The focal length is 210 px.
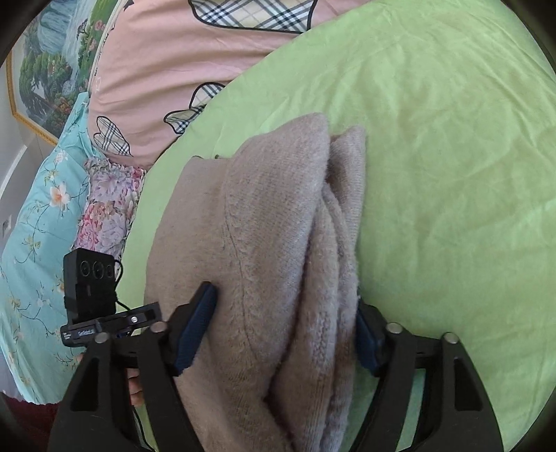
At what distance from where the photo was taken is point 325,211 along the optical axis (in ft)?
0.332

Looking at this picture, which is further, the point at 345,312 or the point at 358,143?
the point at 358,143

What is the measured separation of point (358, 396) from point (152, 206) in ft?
1.719

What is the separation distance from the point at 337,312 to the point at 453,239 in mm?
67

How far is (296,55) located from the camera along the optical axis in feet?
0.756

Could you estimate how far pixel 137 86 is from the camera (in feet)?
1.045

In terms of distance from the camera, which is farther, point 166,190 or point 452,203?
point 166,190

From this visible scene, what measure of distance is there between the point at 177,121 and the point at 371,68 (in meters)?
0.460

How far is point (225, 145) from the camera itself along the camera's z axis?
28.8 centimetres

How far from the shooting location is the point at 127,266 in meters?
0.487

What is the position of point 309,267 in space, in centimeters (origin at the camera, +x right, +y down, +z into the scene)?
(1.5, 1.7, 9.2)

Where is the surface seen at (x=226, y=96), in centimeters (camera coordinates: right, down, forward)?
(-9.0, -24.1, 32.9)

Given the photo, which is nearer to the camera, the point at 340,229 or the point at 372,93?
the point at 340,229

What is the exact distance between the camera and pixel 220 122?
12.85 inches

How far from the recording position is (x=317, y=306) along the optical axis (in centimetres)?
8.5

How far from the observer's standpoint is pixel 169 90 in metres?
0.345

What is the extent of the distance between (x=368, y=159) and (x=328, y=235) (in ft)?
0.246
